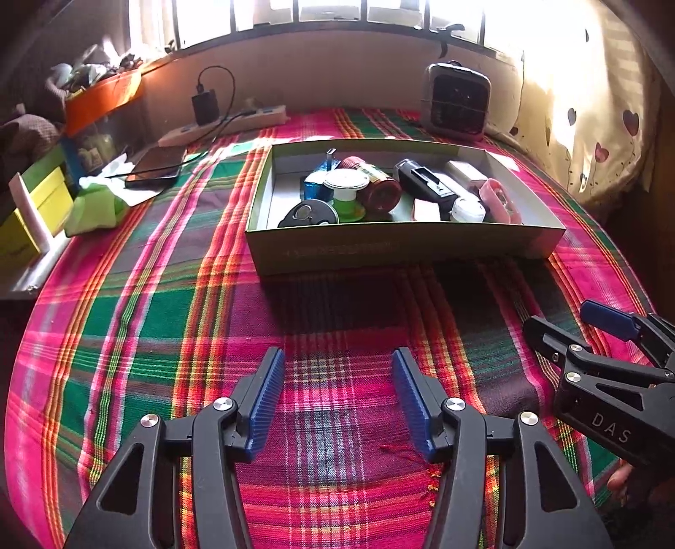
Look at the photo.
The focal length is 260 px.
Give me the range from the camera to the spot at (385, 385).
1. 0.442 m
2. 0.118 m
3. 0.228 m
2
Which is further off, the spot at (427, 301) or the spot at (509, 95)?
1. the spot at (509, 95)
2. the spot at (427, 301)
1
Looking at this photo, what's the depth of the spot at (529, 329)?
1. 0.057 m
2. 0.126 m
2
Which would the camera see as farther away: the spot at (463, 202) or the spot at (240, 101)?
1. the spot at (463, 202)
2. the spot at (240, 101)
2
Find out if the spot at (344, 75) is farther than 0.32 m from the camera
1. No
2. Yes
2
